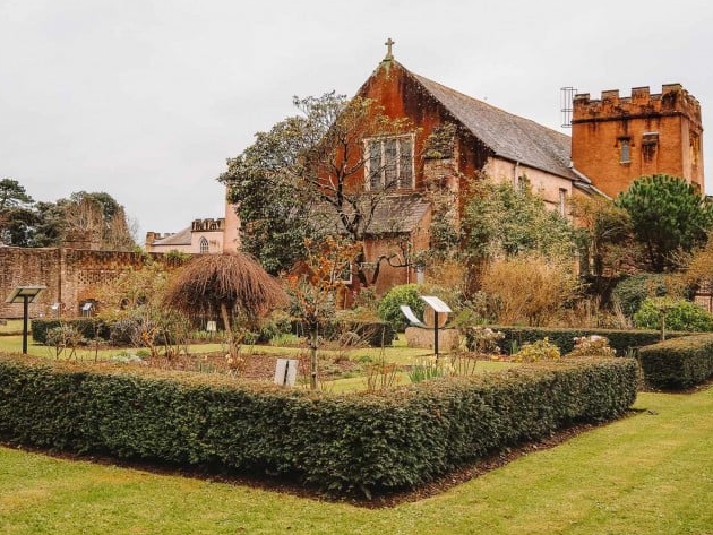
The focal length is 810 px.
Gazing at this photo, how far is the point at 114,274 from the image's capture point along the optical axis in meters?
37.1

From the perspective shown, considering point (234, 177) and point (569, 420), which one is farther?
point (234, 177)

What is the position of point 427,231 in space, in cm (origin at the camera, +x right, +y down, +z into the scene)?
(281, -144, 3218)

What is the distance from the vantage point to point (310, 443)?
8.37 metres

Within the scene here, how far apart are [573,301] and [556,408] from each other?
671 inches

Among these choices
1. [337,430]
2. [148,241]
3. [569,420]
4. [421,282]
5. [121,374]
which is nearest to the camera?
[337,430]

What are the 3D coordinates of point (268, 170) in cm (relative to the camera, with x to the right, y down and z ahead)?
(-338, -375, 3132)

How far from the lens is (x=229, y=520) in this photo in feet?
24.2

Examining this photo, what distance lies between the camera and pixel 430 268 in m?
29.9

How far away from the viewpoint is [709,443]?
1060 cm

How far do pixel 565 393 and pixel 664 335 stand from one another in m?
8.38

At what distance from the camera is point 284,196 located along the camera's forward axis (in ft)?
101

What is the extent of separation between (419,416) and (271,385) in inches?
74.2

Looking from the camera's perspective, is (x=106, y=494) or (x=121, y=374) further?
(x=121, y=374)

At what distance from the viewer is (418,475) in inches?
327

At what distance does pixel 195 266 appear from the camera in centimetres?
1608

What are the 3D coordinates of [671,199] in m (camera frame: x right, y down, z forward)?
(11.73, -2.53, 30.11)

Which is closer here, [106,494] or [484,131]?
[106,494]

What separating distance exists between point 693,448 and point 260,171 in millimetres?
23086

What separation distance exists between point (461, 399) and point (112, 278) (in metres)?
30.1

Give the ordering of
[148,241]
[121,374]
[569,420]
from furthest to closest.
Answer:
1. [148,241]
2. [569,420]
3. [121,374]

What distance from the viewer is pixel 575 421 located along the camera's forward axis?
484 inches

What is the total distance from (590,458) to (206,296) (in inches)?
348
